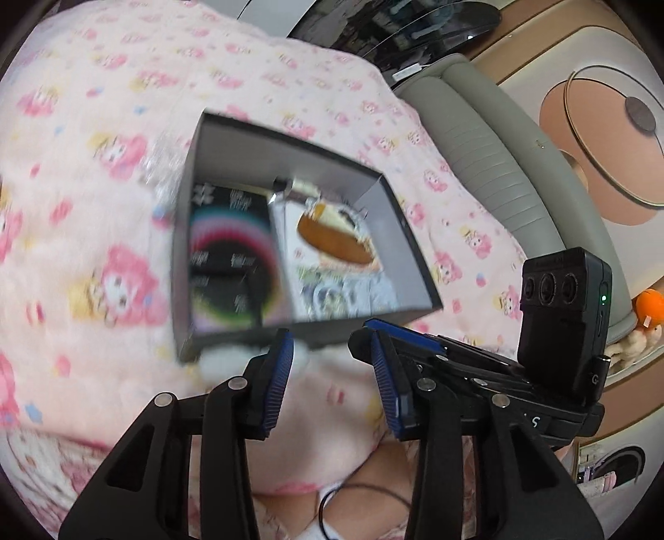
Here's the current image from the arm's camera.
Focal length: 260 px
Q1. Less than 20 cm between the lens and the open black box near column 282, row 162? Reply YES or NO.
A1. NO

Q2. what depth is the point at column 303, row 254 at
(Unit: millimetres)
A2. about 301 mm

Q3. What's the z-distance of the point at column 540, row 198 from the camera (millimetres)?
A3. about 704 mm

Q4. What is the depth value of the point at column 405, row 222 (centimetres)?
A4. about 36.1 cm

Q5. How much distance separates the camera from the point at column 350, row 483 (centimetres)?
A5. about 22.9 cm

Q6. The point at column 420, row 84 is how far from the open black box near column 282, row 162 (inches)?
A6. about 49.1 in

